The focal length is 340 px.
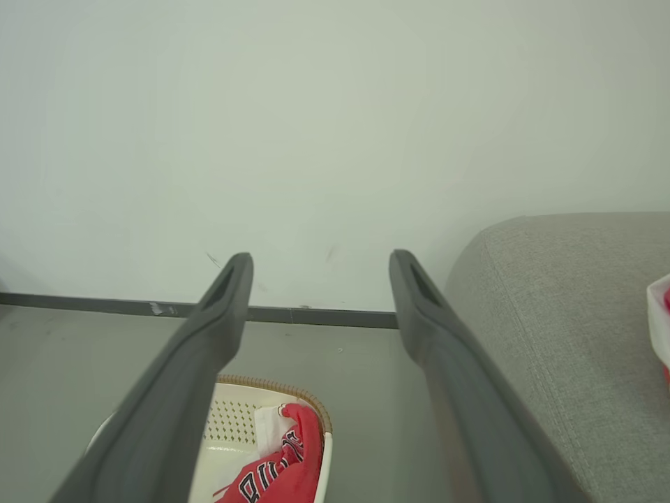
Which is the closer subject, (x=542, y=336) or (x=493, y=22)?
(x=542, y=336)

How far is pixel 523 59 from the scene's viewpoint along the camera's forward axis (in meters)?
0.45

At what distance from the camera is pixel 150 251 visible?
2.379 feet

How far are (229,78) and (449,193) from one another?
0.39 m

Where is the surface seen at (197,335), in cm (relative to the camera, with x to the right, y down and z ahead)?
(-3.1, 1.9, 7.5)

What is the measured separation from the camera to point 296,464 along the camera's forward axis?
398 millimetres

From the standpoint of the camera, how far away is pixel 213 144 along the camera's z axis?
1.870 ft

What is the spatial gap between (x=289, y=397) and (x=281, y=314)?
31.0 cm

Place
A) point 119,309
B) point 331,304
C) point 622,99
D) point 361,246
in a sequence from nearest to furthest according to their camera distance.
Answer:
1. point 622,99
2. point 361,246
3. point 331,304
4. point 119,309

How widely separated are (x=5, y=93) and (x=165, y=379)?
32.40 inches

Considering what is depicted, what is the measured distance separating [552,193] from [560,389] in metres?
0.38

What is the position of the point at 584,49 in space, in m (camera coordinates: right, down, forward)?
(0.306, -0.248, 0.433)

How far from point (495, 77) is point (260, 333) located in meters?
0.64

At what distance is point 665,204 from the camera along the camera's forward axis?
1.724ft

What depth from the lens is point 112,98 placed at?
545 millimetres

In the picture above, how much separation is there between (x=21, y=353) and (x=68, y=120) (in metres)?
0.58

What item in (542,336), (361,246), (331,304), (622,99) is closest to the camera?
(542,336)

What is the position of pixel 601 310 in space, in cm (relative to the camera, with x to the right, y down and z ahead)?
(21.3, 4.7, 29.0)

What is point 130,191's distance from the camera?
2.112 ft

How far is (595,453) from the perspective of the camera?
0.710 ft

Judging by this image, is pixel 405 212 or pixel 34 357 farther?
pixel 34 357

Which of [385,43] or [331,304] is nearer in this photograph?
[385,43]

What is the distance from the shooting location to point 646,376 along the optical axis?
23.7 centimetres
